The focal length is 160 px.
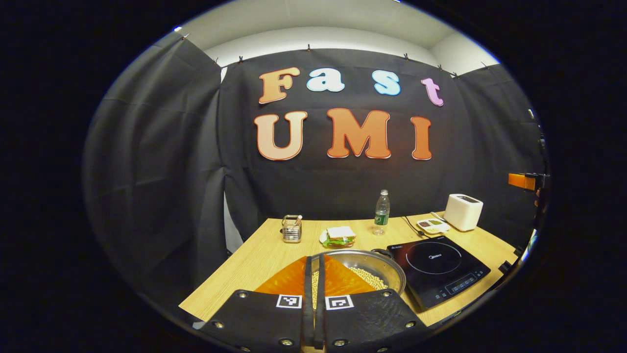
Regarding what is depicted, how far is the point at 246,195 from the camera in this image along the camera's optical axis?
3.046 feet

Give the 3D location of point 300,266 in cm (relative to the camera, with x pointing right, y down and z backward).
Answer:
(-1.2, 8.3, -11.5)

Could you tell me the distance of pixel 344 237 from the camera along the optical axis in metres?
0.554

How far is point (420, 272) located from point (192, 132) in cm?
117.3

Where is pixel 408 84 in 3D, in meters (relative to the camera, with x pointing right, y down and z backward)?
(0.611, -0.716, -0.690)

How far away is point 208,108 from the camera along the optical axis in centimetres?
71.9

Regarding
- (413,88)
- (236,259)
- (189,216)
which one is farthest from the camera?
(413,88)

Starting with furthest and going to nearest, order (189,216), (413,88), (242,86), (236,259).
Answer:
(242,86), (413,88), (189,216), (236,259)

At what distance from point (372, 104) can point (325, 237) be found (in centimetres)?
82.6

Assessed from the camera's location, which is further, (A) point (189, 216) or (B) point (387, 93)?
(B) point (387, 93)

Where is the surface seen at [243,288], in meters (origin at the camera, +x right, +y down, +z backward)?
(-0.193, 0.329, -0.294)

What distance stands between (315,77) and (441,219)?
1.180m

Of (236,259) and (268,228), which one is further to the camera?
(268,228)

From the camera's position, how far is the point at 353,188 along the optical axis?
85.0cm

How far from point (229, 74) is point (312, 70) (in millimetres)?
614

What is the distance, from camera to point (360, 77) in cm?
73.9

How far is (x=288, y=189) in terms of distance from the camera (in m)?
0.903

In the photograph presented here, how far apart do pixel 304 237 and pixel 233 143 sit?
2.452ft

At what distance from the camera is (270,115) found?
0.839m

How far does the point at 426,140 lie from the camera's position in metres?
0.736

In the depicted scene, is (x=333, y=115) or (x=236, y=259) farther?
(x=333, y=115)

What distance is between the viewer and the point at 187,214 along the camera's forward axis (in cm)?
58.7

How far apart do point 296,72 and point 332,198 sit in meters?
0.937
